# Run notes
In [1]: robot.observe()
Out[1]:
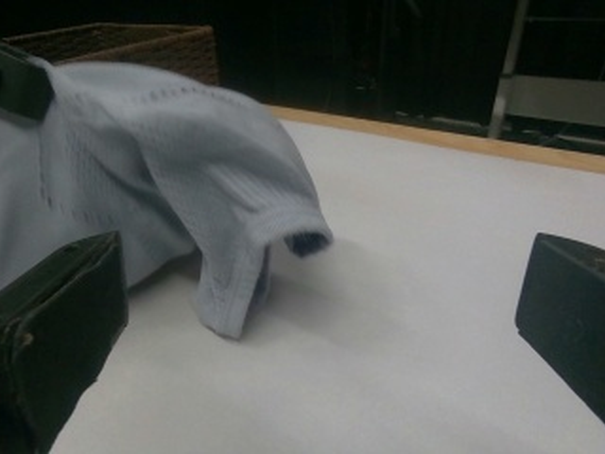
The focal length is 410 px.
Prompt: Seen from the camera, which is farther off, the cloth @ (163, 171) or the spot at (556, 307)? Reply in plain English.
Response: The cloth @ (163, 171), it's more distant.

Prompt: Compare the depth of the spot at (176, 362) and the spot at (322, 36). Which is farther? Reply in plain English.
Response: My answer is the spot at (322, 36).

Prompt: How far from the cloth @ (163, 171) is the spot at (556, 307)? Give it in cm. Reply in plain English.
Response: Roughly 17.5 centimetres in a straight line.

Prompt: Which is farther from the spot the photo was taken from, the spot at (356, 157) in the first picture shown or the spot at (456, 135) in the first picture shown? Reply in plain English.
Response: the spot at (456, 135) in the first picture shown

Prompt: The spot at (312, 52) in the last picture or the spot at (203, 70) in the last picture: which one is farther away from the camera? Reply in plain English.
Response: The spot at (312, 52) in the last picture is further away.

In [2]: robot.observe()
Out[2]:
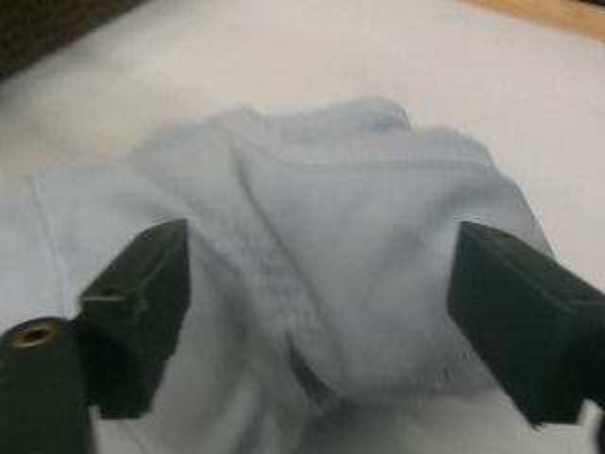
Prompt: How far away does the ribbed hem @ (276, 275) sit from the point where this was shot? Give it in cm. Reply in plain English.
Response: Its depth is about 16.3 centimetres.

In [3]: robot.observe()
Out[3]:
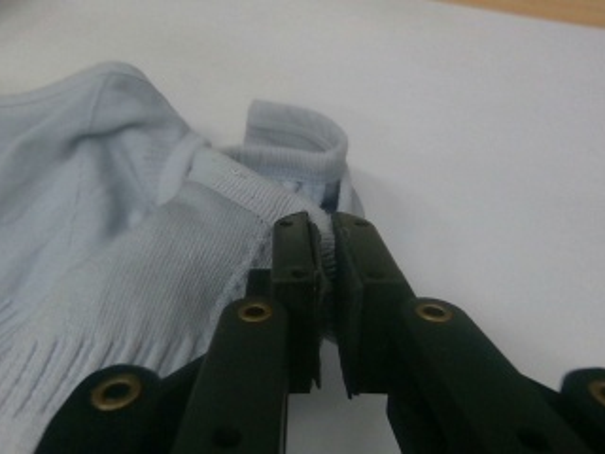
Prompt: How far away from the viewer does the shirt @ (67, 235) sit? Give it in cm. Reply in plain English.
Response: The shirt @ (67, 235) sits about 19.0 centimetres away.

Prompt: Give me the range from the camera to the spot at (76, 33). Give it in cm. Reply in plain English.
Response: That's 35.1 centimetres.

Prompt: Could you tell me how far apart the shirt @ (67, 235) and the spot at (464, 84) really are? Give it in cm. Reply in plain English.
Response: My estimate is 27.5 centimetres.

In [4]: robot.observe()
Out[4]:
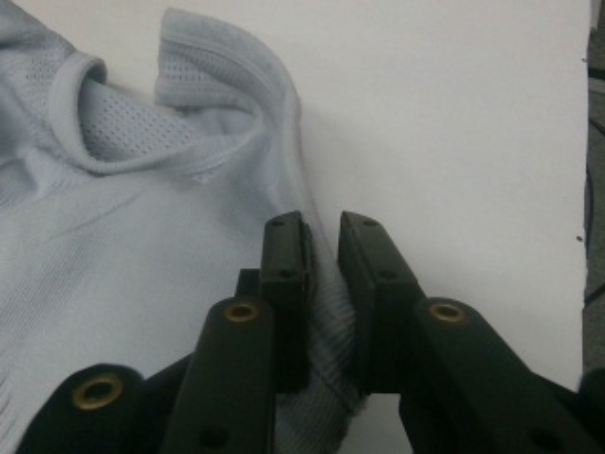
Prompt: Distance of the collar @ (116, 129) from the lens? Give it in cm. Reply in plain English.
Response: The camera is 17.8 centimetres from the collar @ (116, 129).

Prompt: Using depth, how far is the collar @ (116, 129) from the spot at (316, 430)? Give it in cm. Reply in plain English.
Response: Approximately 15.4 centimetres.

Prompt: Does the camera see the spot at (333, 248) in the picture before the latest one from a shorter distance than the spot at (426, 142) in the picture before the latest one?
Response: Yes

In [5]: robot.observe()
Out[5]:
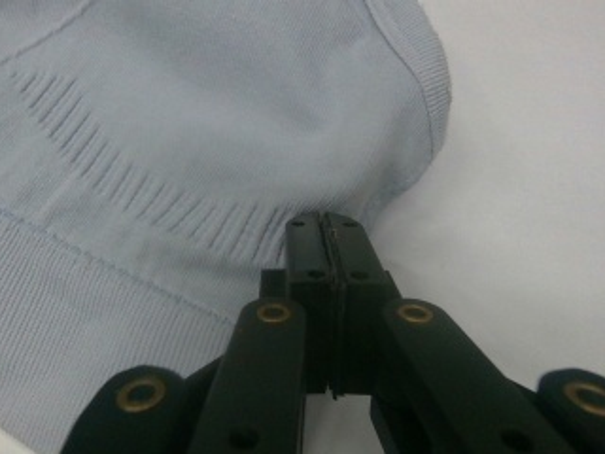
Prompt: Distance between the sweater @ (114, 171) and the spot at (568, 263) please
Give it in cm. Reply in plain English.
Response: My estimate is 15.7 centimetres.

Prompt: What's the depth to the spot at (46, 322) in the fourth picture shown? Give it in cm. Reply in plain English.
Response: I'd estimate 12.8 centimetres.

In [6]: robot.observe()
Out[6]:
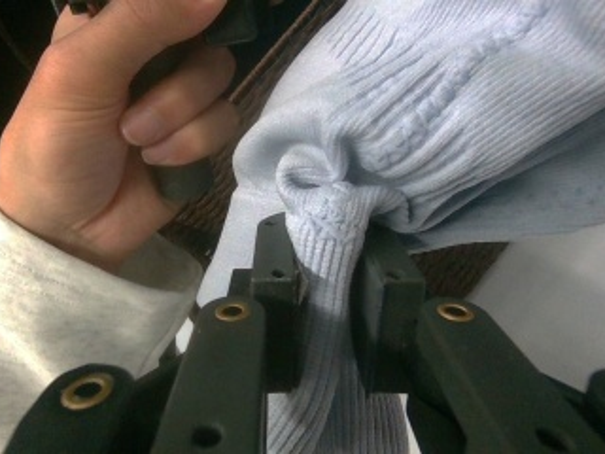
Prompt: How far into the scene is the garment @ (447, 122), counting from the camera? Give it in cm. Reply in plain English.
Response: That's 9.1 centimetres.

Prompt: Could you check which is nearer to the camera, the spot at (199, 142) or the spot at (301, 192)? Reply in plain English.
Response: It's the spot at (301, 192).

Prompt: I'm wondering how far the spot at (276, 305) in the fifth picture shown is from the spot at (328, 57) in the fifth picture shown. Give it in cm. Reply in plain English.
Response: Best guess: 8.8 centimetres.

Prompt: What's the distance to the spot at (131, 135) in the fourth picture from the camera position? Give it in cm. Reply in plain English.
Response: Roughly 17.9 centimetres from the viewpoint.

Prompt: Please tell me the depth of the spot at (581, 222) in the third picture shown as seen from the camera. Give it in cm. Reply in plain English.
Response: I'd say 23.5 centimetres.

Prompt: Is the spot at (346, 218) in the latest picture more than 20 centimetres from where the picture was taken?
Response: No

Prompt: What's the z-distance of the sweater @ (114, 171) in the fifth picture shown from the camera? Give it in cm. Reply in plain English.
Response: Its depth is about 12.6 centimetres.

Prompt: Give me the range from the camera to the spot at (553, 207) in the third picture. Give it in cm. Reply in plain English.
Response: The camera is 24.1 centimetres from the spot at (553, 207) in the third picture.

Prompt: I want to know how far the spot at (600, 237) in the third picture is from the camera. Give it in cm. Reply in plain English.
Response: Close to 22.9 centimetres.

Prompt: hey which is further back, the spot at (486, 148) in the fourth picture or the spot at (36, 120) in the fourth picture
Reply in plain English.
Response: The spot at (486, 148) in the fourth picture lies farther out.

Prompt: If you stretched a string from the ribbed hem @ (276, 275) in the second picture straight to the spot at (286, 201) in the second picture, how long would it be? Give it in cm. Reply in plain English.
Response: Around 3.2 centimetres, point to point.

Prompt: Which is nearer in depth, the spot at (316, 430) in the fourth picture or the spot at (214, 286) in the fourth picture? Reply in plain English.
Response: I'd say the spot at (316, 430) in the fourth picture.

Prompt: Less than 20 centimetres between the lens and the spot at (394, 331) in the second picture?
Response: Yes

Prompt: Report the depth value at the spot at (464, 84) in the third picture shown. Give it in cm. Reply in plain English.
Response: Roughly 30.1 centimetres from the viewpoint.

